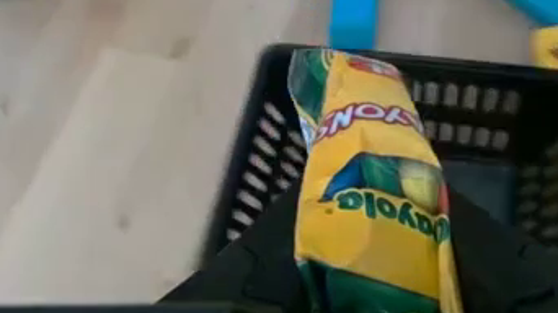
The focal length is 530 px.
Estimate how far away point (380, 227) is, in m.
0.075
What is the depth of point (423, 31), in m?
0.258
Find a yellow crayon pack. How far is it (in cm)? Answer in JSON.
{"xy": [374, 193], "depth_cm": 7.8}
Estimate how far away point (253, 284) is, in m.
0.062
